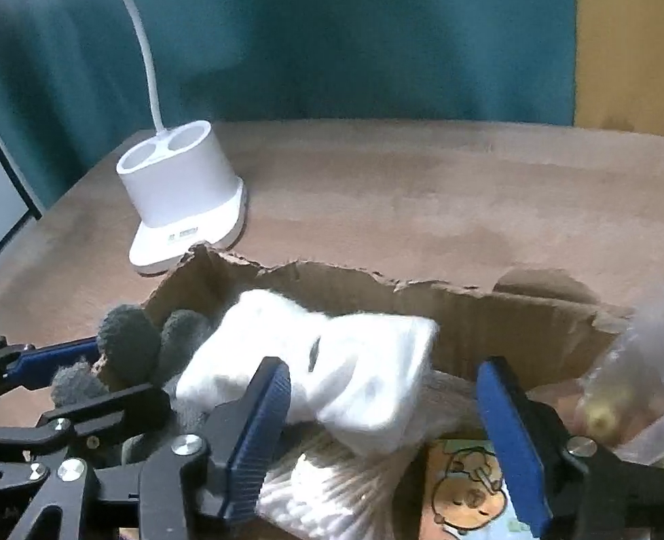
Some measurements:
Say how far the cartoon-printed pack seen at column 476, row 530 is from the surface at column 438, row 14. 34.6 centimeters
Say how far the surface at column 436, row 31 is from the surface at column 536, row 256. 21.0 centimeters
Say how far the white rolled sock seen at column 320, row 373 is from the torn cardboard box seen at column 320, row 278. 4.5 centimeters
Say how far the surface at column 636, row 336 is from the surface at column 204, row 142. 29.9 centimeters
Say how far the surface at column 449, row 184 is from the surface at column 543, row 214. 7.6 centimeters
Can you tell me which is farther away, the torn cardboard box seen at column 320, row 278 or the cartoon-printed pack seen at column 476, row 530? the torn cardboard box
